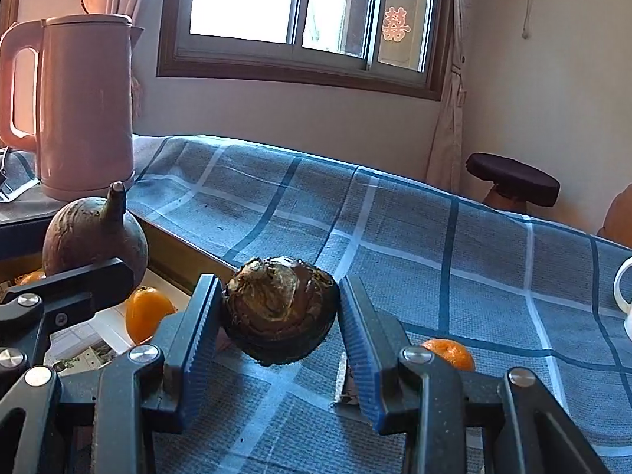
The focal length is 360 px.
Operator: the dark brown round fruit how wide
A: 0.060 metres
B: 0.022 metres
C: 0.100 metres
D: 0.037 metres
Robot: D
Operator: How far is the orange at (146, 311) to the dark brown round fruit at (282, 316)?
A: 0.134 metres
B: 0.084 metres
C: 0.214 metres
Robot: A
